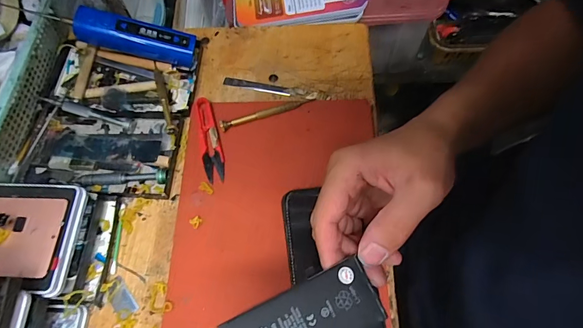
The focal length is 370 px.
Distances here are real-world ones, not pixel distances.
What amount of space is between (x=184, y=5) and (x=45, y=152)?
1.149ft

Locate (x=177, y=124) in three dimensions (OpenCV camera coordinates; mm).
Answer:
(-131, -46, 414)

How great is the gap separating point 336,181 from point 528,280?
0.18 metres

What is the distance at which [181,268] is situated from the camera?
34.6 cm

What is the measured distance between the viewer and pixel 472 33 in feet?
1.90

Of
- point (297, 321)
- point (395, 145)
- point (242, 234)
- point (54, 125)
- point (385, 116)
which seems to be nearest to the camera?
point (297, 321)

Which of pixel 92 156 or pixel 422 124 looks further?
pixel 92 156

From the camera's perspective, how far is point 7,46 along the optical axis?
1.408ft

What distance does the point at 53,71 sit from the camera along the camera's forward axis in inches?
16.96

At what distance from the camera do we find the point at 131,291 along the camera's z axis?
0.34 metres

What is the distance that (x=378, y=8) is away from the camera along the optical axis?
50.4cm

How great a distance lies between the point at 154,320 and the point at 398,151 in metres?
0.26

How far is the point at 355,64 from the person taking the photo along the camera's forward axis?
440 millimetres

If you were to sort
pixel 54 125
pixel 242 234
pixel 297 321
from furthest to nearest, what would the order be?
pixel 54 125 → pixel 242 234 → pixel 297 321

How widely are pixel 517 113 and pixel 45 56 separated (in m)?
0.51

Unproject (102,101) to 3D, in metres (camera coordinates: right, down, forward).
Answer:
(-0.221, -0.073, 0.417)

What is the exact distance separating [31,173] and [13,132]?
0.05 metres

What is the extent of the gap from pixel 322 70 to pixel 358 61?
0.04 metres

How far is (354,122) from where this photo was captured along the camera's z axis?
0.41 m

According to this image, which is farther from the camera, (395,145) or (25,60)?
(25,60)

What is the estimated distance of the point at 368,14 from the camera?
506mm

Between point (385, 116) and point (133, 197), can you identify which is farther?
point (385, 116)

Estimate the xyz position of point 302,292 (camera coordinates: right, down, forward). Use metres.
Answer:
(0.006, 0.080, 0.229)
